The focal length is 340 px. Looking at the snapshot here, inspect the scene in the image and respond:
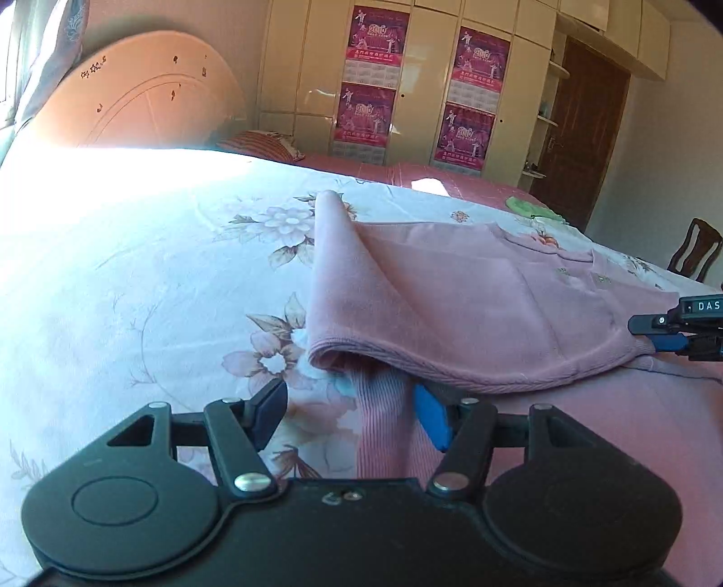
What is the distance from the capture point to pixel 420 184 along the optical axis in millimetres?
1452

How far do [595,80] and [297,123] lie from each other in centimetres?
279.5

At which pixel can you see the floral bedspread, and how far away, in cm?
(136, 280), 21.2 cm

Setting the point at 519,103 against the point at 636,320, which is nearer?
the point at 636,320

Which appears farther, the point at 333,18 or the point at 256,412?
the point at 333,18

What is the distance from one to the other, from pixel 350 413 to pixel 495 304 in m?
0.14

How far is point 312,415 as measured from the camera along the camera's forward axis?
15.7cm

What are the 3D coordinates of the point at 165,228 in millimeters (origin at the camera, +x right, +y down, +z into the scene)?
(-178, -73, 276)

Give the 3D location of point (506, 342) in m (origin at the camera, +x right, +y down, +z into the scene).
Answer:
(0.100, 0.024, 0.205)

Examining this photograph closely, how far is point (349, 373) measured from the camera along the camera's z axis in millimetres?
175

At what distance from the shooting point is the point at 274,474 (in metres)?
0.13

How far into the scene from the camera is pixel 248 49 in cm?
159.2

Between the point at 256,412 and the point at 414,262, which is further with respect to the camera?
the point at 414,262

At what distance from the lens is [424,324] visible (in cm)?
21.0

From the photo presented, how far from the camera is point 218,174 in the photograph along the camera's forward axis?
15.68 inches

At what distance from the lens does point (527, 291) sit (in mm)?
251

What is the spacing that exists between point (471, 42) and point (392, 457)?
258.8 cm

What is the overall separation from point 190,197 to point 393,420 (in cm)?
32.6
